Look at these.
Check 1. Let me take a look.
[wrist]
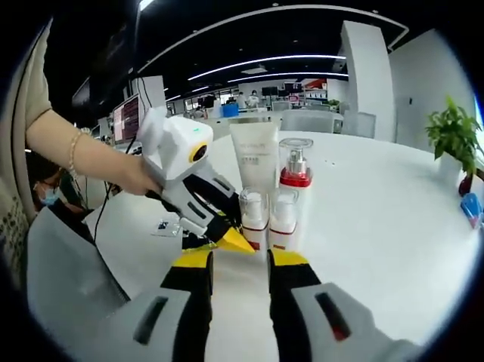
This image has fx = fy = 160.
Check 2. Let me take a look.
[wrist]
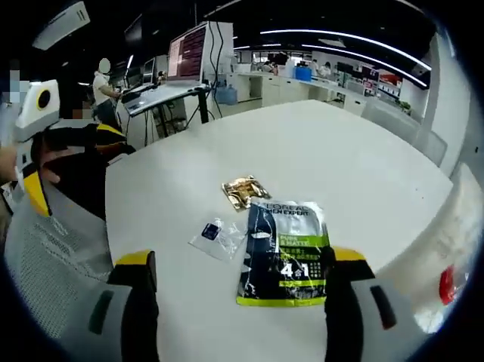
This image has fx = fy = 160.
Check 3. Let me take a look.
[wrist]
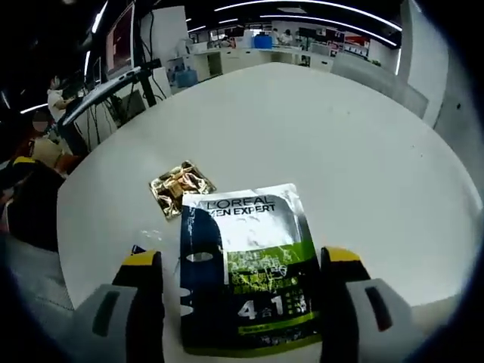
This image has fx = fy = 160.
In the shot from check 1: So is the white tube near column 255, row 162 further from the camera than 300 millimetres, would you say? no
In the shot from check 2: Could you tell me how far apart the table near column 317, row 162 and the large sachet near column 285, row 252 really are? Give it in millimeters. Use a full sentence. The table near column 317, row 162 and the large sachet near column 285, row 252 are 233 millimetres apart.
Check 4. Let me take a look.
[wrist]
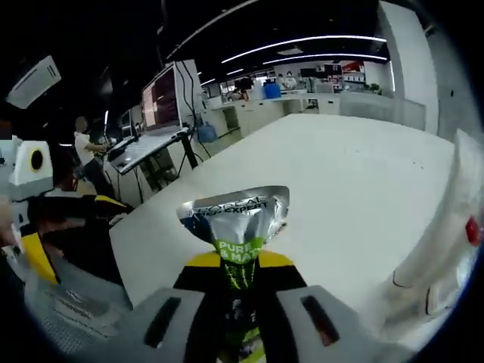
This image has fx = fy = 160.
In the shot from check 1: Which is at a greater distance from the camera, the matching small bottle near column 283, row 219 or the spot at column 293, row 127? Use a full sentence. Of the two, the matching small bottle near column 283, row 219 and the spot at column 293, row 127, the farther is the spot at column 293, row 127.
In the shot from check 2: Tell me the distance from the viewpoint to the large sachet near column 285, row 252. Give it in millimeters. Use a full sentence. The large sachet near column 285, row 252 lies at roughly 178 millimetres from the camera.
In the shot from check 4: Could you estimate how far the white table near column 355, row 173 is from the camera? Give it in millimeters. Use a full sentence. The estimated depth of the white table near column 355, row 173 from the camera is 299 millimetres.
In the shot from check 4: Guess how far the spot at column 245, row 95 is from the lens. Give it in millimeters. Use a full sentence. The spot at column 245, row 95 has a depth from the camera of 2690 millimetres.
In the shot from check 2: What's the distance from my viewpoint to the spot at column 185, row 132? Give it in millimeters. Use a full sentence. The depth at the spot at column 185, row 132 is 478 millimetres.
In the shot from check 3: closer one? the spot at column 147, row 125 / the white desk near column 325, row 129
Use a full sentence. For the spot at column 147, row 125 versus the white desk near column 325, row 129, closer to the camera is the white desk near column 325, row 129.
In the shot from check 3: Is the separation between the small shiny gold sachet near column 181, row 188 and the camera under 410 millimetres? yes
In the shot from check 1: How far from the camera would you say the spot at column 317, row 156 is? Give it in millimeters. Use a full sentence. The depth at the spot at column 317, row 156 is 565 millimetres.
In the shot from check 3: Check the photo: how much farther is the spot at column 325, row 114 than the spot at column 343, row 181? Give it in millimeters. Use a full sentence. The depth of the spot at column 325, row 114 exceeds that of the spot at column 343, row 181 by 107 millimetres.
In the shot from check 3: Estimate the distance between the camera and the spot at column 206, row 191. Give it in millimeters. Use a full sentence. The z-distance from the camera to the spot at column 206, row 191 is 169 millimetres.
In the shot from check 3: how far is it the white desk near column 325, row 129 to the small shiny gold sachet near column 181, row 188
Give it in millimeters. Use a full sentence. The distance separating the white desk near column 325, row 129 and the small shiny gold sachet near column 181, row 188 is roughly 241 millimetres.
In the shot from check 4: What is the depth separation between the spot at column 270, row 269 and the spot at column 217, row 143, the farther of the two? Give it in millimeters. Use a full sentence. Behind the spot at column 270, row 269, at a greater camera distance, sits the spot at column 217, row 143, by 3140 millimetres.
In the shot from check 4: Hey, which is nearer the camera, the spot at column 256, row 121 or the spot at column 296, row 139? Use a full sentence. Comparing the spot at column 256, row 121 with the spot at column 296, row 139, the nearer to the camera is the spot at column 296, row 139.
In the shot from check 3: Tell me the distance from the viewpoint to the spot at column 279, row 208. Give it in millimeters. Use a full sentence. The estimated depth of the spot at column 279, row 208 from the camera is 147 millimetres.
